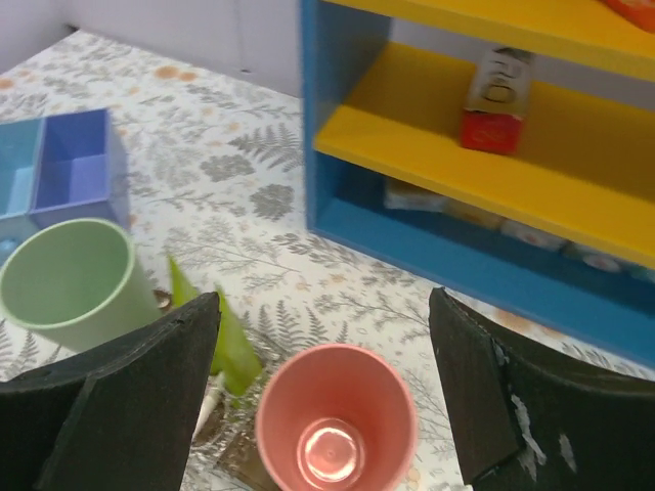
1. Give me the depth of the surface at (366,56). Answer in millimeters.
417 mm, roughly.
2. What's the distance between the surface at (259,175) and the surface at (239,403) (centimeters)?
~34.0 cm
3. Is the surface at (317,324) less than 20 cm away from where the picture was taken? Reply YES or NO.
NO
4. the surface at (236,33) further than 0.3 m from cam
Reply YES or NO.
YES
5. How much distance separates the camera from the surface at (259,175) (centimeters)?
53.9 cm.
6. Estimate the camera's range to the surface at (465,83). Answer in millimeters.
Depth: 424 mm.
